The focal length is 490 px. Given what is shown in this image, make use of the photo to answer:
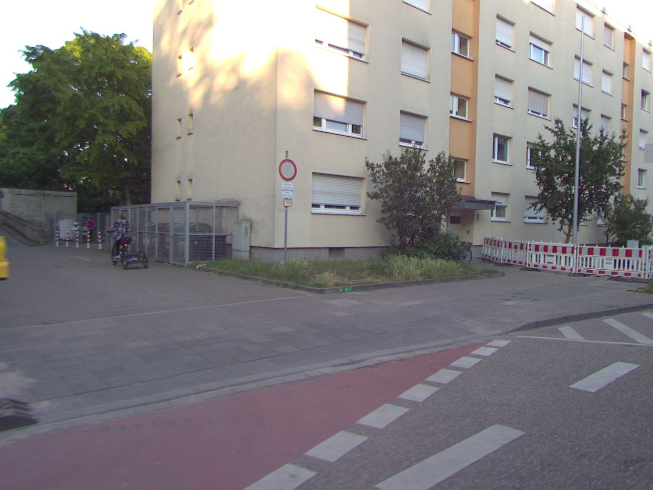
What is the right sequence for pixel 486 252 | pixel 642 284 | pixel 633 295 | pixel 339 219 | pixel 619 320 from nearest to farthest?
1. pixel 619 320
2. pixel 633 295
3. pixel 642 284
4. pixel 339 219
5. pixel 486 252

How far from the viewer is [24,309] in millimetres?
8109

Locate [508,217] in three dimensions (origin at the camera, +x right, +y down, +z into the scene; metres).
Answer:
(9.24, -1.35, 24.34)

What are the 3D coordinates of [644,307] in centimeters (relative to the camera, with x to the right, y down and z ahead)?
(692, 131, 1039)

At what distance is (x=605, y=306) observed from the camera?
377 inches

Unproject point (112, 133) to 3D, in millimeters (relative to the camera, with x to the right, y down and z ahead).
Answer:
(-9710, -4859, 22289)

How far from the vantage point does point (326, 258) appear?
17243 mm

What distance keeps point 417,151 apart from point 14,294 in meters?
12.9

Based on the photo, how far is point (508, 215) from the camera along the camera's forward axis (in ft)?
79.9

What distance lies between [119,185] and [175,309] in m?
26.4

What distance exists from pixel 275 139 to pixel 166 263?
5.96 m

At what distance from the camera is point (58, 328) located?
6.80m

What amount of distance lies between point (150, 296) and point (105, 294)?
1.05 m

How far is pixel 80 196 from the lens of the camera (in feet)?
140

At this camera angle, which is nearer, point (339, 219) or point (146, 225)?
point (339, 219)

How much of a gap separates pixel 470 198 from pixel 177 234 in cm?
1180

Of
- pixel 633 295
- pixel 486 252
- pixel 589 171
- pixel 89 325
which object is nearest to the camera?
pixel 89 325

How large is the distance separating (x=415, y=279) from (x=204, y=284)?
5.40 m

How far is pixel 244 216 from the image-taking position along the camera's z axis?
17.5 m

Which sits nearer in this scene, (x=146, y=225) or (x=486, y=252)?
(x=146, y=225)

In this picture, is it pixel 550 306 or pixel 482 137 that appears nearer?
pixel 550 306

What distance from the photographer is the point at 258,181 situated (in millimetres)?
16716

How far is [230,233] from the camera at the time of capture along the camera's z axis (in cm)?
1834
